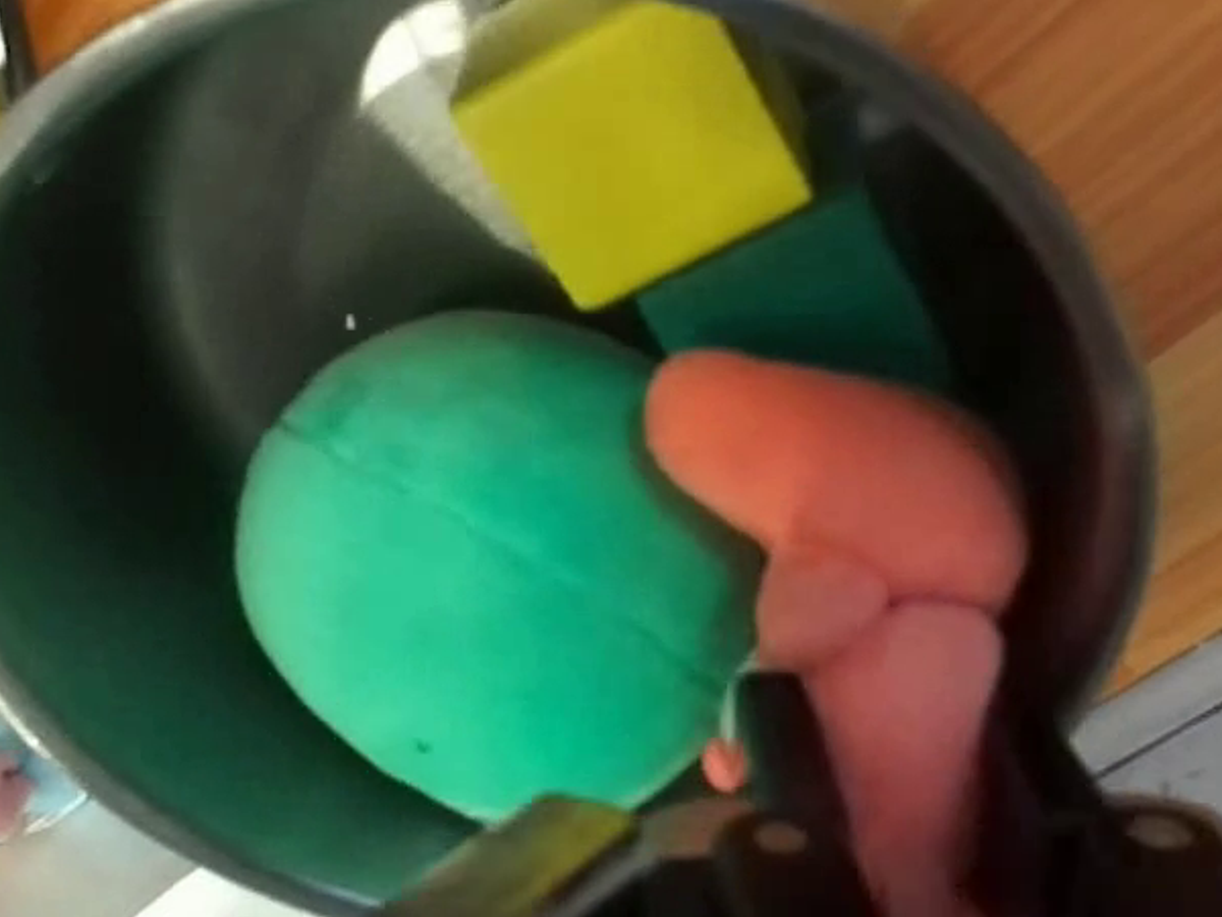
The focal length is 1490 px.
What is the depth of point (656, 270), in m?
0.18
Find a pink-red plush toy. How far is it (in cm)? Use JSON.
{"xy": [838, 463], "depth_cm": 15.9}
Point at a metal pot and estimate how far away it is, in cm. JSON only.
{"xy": [204, 212], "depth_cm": 19.0}
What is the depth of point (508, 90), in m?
0.17
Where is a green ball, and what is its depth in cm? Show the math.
Position in the image: (493, 585)
Opposite edges: (292, 685), (668, 483)
Size in pixels = sqrt((668 - 292)^2 + (685 - 483)^2) = 427 px
Actual size ≈ 5.1 cm
Depth = focal length * actual size / size in pixels = 1490 * 5.1 / 427 = 17.8 cm
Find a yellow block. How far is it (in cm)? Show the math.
Position in the image: (630, 137)
Opposite edges: (496, 185), (743, 59)
Size in pixels = sqrt((743 - 496)^2 + (185 - 59)^2) = 277 px
Actual size ≈ 3.2 cm
Depth = focal length * actual size / size in pixels = 1490 * 3.2 / 277 = 17.2 cm
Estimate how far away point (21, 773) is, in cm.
37.0
